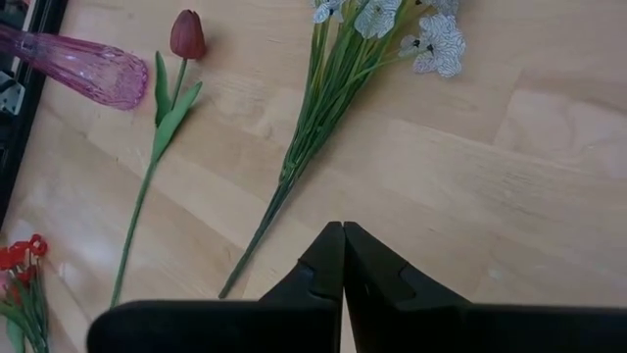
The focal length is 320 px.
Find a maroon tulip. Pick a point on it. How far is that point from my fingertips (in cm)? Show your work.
Where the fingertips would meet: pixel (344, 232), depth ≈ 10.9 cm
Maroon tulip: pixel (188, 47), depth ≈ 30.4 cm
Forward = object depth - fingertip depth = 30.4 - 10.9 = 19.5 cm
Right of the fingertips ≈ -13.2 cm
Down from the fingertips ≈ -14.6 cm
Total distance = sqrt(forward^2 + right^2 + down^2) = sqrt(19.5^2 + (-13.2)^2 + (-14.6)^2) = 27.7 cm
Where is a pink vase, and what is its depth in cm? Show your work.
Pixel: (99, 70)
Edges: (64, 84), (78, 40)
Size in pixels = sqrt((78 - 64)^2 + (84 - 40)^2) = 46 px
Real size ≈ 4.9 cm
Distance = focal length * real size / size in pixels = 320 * 4.9 / 46 = 34.1 cm
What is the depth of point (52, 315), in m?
0.431
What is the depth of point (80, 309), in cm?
39.5
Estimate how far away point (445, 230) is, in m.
0.185
